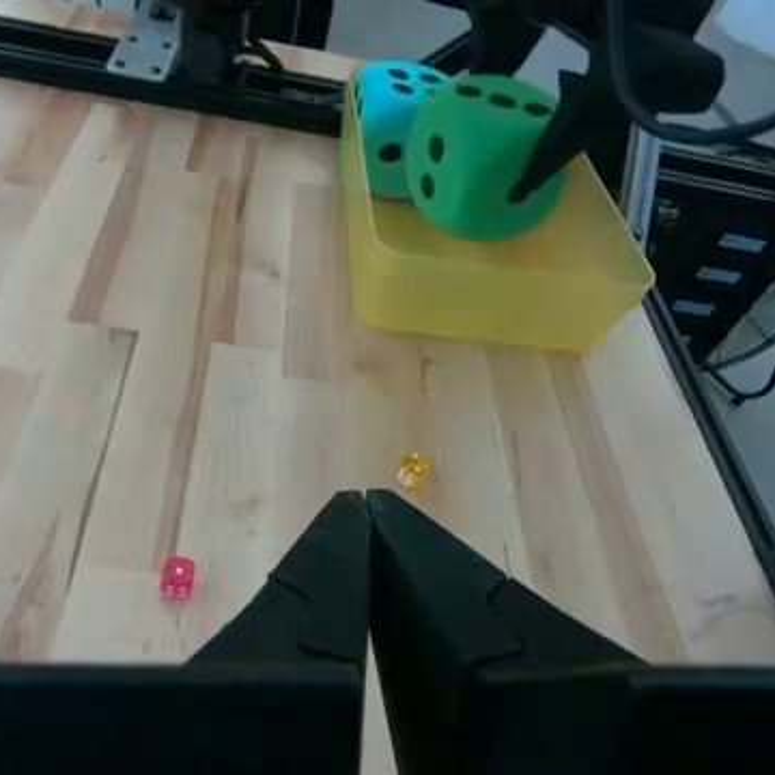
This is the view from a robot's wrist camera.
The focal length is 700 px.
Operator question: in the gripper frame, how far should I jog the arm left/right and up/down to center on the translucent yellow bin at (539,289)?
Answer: It's 0.135 m right and 0.031 m down in the gripper's frame.
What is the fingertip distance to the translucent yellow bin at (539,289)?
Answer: Around 0.359 m, I'd say.
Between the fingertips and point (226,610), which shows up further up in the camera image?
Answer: In the camera image, the fingertips appear further up.
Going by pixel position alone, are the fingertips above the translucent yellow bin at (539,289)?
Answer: No.
